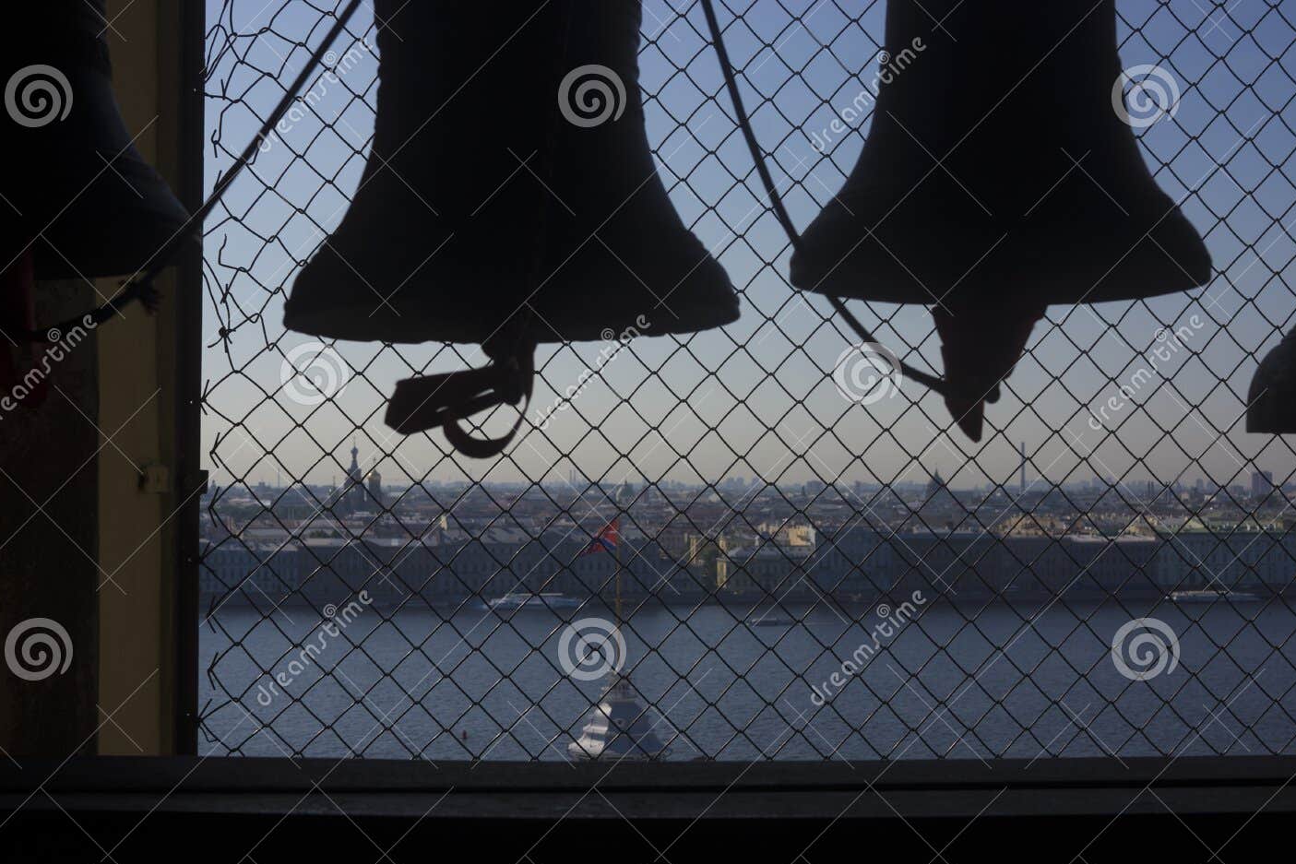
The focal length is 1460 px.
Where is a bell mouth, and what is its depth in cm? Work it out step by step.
Position in the image: (484, 329)
Edges: (285, 325), (737, 316)
Apparent size = √((737 − 285)² + (325 − 316)²) = 452 px
Actual size ≈ 52.5 cm
Depth = focal length × actual size ÷ apparent size = 1460 × 52.5 ÷ 452 = 169.6 cm
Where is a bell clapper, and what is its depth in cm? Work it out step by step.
Position in the image: (981, 354)
Edges: (957, 424), (1004, 300)
Apparent size = √((1004 − 957)² + (424 − 300)²) = 133 px
Actual size ≈ 14.3 cm
Depth = focal length × actual size ÷ apparent size = 1460 × 14.3 ÷ 133 = 157.0 cm
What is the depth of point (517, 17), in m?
1.642
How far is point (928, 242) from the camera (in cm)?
162.7
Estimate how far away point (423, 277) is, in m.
1.614
